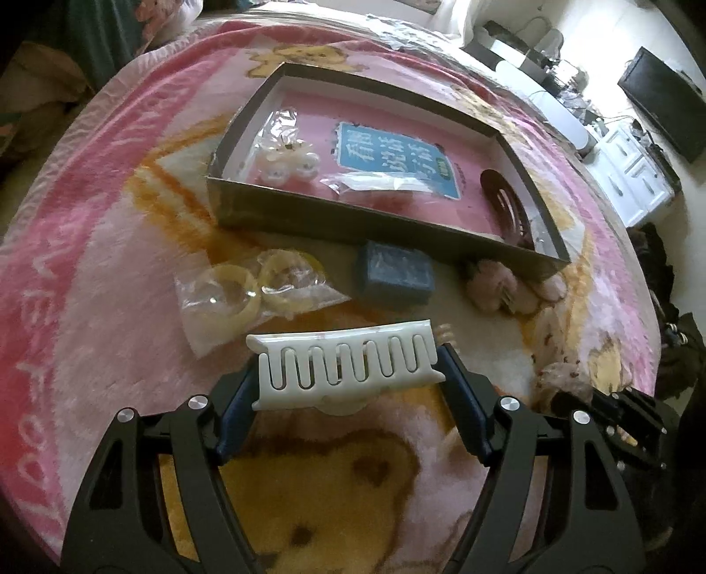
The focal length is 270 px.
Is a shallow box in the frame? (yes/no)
yes
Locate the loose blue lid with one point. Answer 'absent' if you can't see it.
absent
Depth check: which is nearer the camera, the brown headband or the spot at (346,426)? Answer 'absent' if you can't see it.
the spot at (346,426)
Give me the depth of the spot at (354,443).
0.118 meters
